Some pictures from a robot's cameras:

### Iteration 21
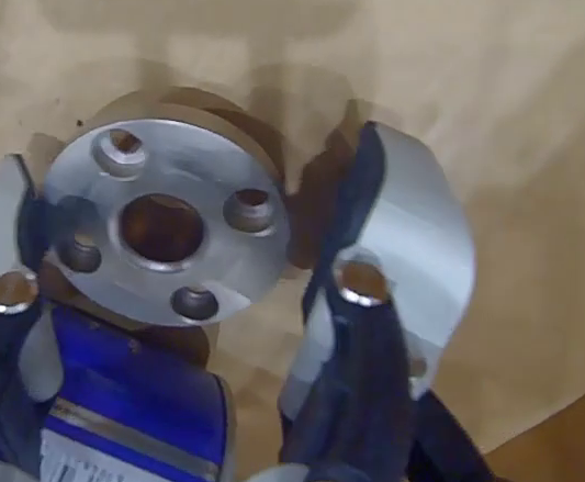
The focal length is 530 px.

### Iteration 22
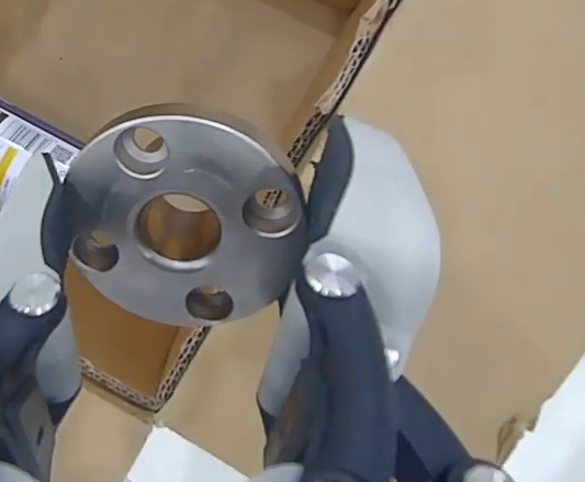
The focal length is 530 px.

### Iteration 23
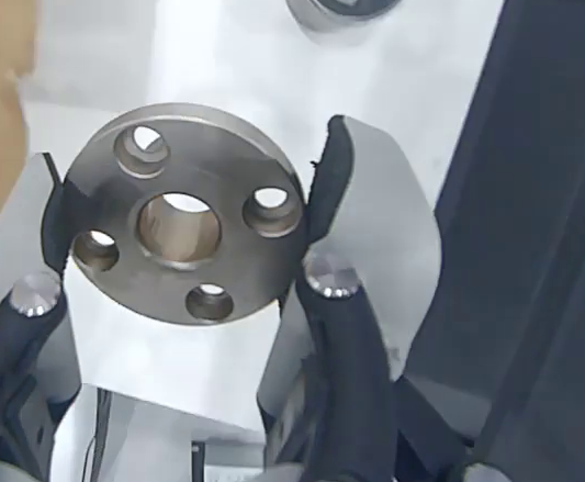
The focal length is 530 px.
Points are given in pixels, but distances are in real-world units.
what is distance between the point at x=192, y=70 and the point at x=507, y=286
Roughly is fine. 33 inches
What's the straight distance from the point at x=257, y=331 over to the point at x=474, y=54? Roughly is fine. 9 inches
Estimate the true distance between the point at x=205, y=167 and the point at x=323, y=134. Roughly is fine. 9 inches
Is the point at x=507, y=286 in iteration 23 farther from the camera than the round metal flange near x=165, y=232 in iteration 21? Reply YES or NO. YES
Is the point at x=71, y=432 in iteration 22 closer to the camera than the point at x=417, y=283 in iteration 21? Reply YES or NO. NO
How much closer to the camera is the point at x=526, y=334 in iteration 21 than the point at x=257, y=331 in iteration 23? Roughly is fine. 8 inches
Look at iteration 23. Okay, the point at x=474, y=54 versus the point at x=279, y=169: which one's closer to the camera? the point at x=279, y=169
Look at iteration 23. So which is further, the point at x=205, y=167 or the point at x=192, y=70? the point at x=192, y=70
